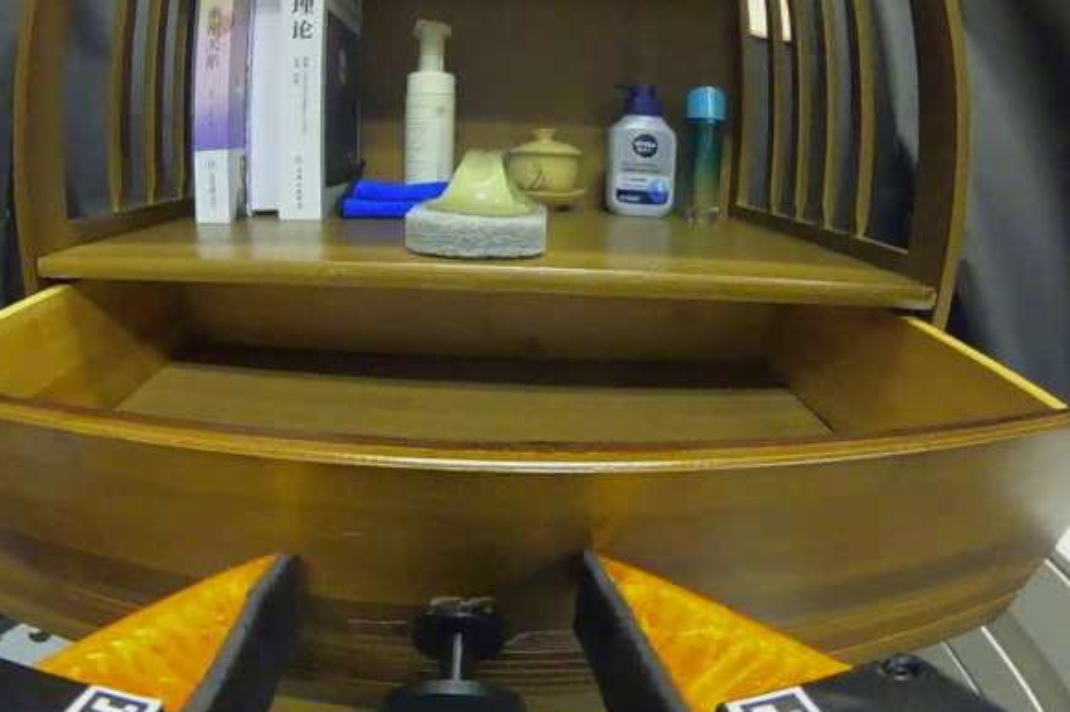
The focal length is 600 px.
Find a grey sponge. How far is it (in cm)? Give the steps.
Location: (441, 234)
Edges: (406, 231), (544, 231)
Span in pixels = 544 - 406 = 138 px
Physical span: about 6.9 cm
Depth = focal length * physical span / span in pixels = 600 * 6.9 / 138 = 30.0 cm
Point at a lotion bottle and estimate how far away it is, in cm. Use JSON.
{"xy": [431, 81], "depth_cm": 47.7}
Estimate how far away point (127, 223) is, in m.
0.389
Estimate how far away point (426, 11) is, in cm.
54.4
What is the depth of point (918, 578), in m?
0.133
